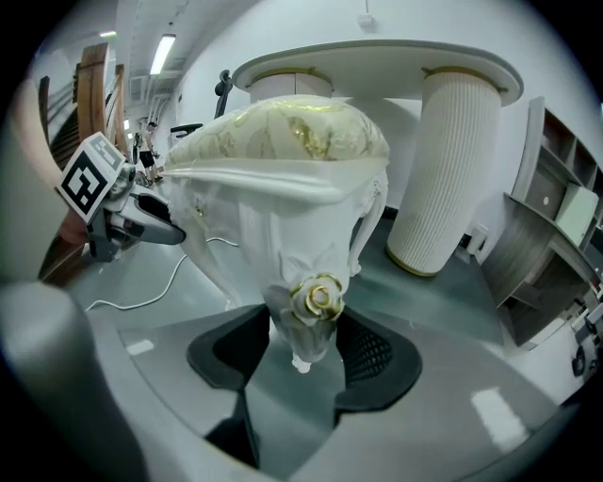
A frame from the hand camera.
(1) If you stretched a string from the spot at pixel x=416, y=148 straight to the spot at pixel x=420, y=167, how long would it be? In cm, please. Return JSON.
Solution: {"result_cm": 9}
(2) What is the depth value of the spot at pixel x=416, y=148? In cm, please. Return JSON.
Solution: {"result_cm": 39}
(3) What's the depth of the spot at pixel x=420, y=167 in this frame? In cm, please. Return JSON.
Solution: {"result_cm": 38}
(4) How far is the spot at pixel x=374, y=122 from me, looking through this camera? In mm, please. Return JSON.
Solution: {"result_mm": 647}
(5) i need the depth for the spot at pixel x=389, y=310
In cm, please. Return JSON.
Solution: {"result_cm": 39}
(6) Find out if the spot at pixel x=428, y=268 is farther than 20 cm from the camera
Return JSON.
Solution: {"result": true}
